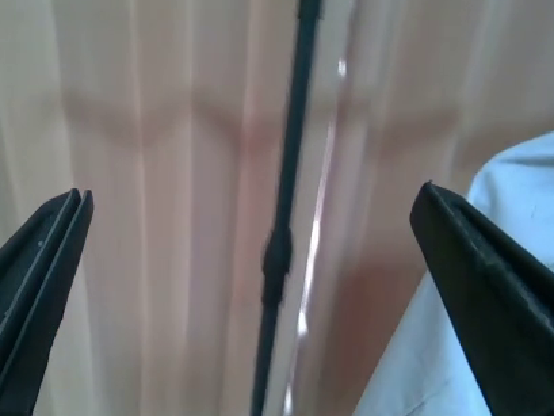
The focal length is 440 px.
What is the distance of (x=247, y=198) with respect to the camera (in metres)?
0.68

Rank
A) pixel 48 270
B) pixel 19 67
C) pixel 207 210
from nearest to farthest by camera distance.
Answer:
pixel 48 270, pixel 19 67, pixel 207 210

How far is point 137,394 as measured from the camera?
84.5 centimetres

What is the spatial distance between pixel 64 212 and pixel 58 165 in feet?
1.67

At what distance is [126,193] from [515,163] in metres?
0.49

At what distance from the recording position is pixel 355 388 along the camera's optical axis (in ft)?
3.09

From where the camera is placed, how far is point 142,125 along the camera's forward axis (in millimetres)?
589

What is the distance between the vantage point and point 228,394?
0.88 meters

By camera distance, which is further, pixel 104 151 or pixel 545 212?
pixel 104 151

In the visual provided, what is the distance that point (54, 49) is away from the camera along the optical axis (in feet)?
1.70

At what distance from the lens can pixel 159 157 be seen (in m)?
0.61

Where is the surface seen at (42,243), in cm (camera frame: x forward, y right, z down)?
(13.0, -7.4, 1.1)

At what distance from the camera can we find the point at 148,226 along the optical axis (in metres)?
0.67

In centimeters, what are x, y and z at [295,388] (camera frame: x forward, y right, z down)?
(89.2, 3.7, 36.6)

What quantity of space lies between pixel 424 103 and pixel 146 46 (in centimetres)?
38.7

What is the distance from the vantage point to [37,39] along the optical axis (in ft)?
1.66

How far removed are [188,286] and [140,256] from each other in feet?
0.32

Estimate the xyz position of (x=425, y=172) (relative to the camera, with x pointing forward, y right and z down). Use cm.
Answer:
(70.3, 22.3, -5.3)

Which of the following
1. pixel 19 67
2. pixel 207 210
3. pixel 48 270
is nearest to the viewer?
pixel 48 270

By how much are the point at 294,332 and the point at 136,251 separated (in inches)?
12.94

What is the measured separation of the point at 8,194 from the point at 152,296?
281mm

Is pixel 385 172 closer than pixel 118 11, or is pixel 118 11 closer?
pixel 118 11

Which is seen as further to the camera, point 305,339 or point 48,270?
point 305,339
